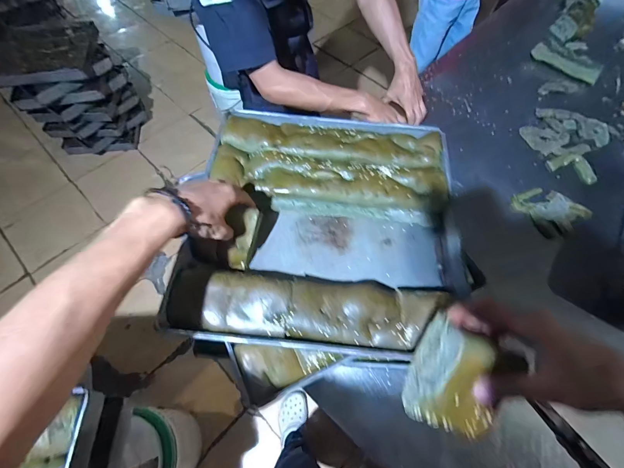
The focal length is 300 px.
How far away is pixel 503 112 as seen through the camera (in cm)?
88.6

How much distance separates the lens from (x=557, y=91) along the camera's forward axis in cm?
92.7

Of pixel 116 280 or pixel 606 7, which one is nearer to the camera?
pixel 116 280

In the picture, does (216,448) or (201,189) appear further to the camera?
(216,448)

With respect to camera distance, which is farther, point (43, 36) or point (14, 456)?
point (43, 36)

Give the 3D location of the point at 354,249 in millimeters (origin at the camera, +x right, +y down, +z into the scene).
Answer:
(71, 26, 499)

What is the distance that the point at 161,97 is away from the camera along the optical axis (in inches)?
88.51

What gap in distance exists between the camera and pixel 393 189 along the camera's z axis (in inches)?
19.35

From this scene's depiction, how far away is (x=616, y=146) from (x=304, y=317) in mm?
1029

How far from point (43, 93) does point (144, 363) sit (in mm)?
1440

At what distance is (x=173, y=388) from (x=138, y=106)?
183.1 centimetres

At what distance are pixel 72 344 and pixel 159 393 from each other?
1348 mm

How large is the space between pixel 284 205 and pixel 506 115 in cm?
79.0

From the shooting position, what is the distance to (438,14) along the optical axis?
1452mm

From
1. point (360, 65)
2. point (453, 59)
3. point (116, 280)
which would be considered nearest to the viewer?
point (116, 280)

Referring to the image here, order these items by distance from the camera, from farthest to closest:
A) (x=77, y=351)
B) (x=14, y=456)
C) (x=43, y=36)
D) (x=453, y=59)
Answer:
(x=43, y=36), (x=453, y=59), (x=77, y=351), (x=14, y=456)

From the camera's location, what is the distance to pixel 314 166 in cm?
51.1

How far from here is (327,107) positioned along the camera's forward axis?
667 millimetres

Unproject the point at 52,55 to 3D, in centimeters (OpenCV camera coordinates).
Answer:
(-140.1, -96.3, 160.1)

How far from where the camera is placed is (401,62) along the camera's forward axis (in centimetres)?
75.1

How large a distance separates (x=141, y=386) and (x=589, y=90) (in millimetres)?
1976

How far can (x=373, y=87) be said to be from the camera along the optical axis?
2.487m

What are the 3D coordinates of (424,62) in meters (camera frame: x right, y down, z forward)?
(0.635, -0.969, 1.680)
